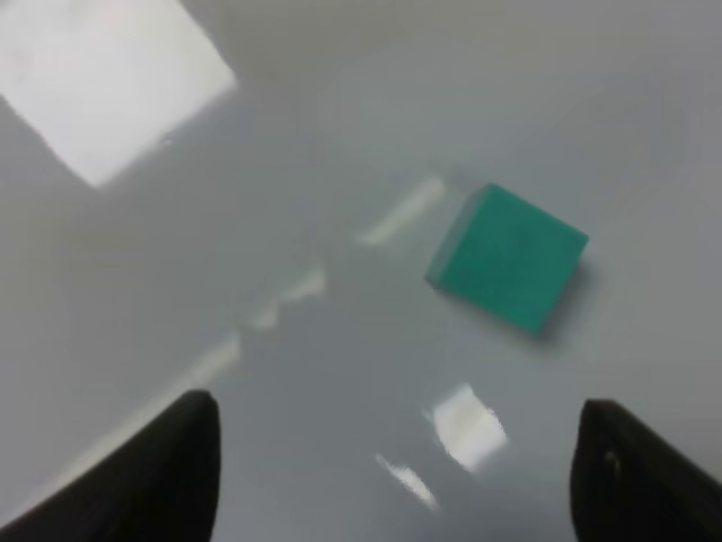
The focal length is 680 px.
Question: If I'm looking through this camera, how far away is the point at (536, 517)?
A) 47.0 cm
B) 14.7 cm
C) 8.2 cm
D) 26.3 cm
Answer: D

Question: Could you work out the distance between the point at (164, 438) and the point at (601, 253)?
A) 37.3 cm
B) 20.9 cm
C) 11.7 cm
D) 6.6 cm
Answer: B

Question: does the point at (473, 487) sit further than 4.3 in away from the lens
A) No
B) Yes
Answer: B

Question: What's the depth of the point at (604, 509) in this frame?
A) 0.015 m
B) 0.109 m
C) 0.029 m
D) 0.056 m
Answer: B

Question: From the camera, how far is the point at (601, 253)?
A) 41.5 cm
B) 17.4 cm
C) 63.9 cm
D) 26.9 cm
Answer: D

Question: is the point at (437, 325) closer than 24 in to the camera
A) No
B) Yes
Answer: B

